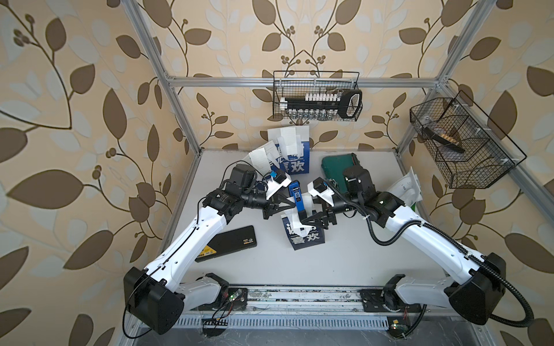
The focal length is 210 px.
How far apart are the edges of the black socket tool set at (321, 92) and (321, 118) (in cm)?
10.8
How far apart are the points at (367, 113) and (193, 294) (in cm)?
102.0
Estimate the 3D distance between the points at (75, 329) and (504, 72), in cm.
145.1
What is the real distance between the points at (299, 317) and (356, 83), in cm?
93.3
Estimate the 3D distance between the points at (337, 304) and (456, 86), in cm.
96.6
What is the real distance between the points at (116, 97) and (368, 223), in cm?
85.8
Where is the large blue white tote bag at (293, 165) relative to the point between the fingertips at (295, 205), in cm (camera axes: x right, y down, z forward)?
1.1, -14.1, 38.4
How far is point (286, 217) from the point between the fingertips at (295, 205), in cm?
7.6
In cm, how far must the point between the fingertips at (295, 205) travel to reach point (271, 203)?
10.7
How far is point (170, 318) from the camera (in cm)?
42.2
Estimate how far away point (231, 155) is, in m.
1.238
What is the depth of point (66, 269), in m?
0.534
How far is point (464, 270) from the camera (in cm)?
40.9
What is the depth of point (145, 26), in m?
0.782
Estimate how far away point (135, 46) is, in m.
0.789
